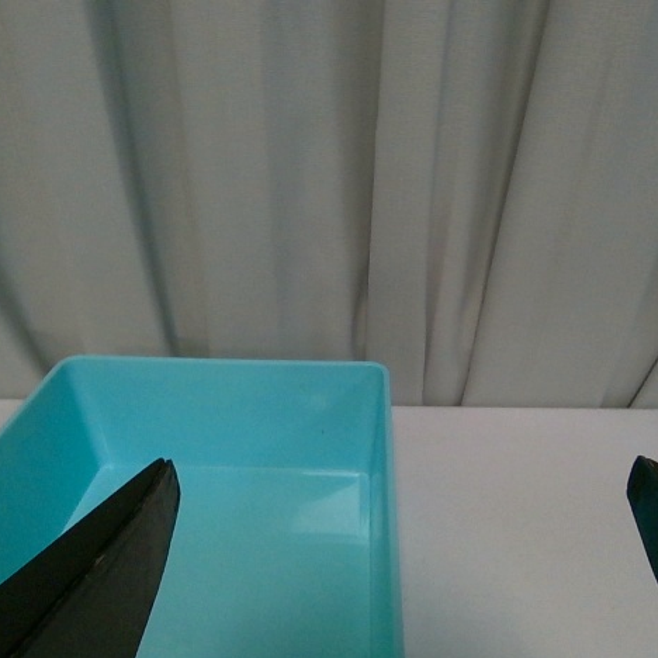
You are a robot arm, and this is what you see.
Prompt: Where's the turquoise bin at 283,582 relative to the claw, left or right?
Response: Left.

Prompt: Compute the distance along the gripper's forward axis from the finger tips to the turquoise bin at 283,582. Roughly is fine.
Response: Approximately 0.17 m.

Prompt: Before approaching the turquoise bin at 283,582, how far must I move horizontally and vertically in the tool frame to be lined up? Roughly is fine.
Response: Left by 0.05 m, then down by 0.25 m.

